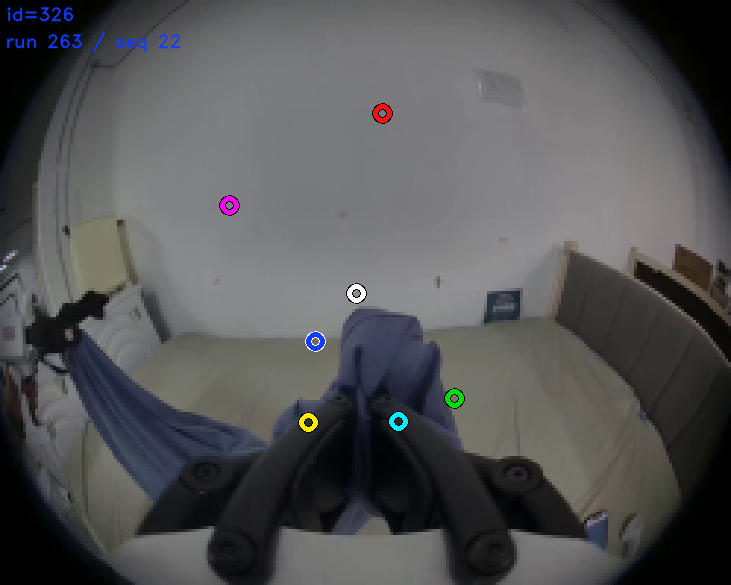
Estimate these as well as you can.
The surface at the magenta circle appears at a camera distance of 73 centimeters.
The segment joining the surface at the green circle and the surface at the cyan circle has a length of 54 centimeters.
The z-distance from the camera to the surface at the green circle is 50 centimeters.
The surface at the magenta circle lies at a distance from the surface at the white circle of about 64 centimeters.
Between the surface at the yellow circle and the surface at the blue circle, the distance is 80 centimeters.
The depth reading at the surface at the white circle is 84 centimeters.
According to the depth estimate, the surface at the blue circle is 84 centimeters from the camera.
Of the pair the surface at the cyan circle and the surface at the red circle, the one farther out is the surface at the red circle.
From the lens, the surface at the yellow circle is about 7 centimeters away.
